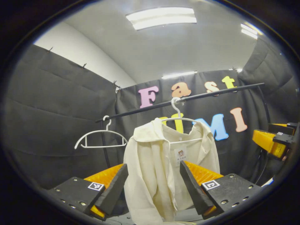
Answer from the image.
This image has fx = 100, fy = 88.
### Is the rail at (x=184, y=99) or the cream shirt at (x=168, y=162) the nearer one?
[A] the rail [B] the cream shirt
[B] the cream shirt

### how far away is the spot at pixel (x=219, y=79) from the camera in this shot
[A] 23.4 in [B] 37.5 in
[B] 37.5 in

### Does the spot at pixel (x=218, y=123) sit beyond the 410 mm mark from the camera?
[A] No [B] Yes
[B] Yes

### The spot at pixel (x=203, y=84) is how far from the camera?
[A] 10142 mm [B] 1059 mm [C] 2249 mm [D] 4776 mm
[B] 1059 mm

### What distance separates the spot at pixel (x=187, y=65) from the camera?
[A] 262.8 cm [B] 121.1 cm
[A] 262.8 cm

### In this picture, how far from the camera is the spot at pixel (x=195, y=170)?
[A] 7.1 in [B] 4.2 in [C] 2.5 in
[B] 4.2 in

